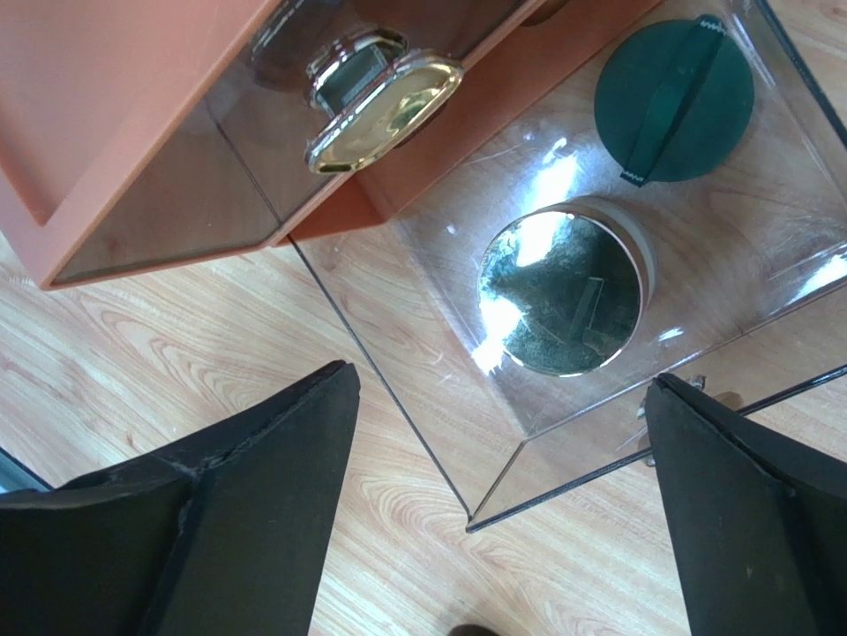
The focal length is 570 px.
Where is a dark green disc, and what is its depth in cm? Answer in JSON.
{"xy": [675, 94], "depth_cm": 19.5}
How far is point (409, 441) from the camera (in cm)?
28.6
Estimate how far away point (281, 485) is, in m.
0.102
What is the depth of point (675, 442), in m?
0.122
